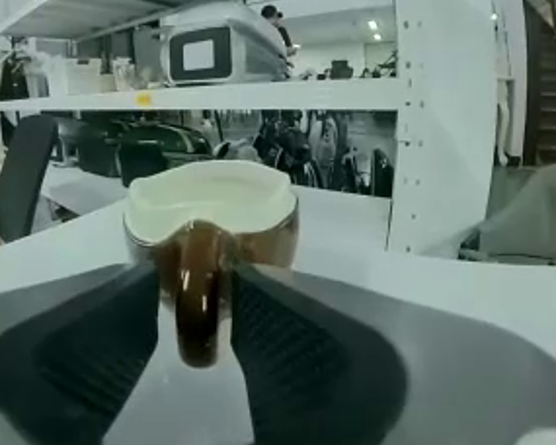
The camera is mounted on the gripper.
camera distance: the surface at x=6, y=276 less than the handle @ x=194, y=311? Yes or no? No.
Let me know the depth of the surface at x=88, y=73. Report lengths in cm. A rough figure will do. Around 127 cm.
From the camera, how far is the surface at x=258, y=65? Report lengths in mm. Maybe 702 mm.
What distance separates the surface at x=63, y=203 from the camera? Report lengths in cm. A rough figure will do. Around 97 cm.
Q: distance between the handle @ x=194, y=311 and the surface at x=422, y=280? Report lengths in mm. Straight line: 157 mm.
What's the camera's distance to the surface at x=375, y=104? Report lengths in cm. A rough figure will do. Somewhere near 44 cm.
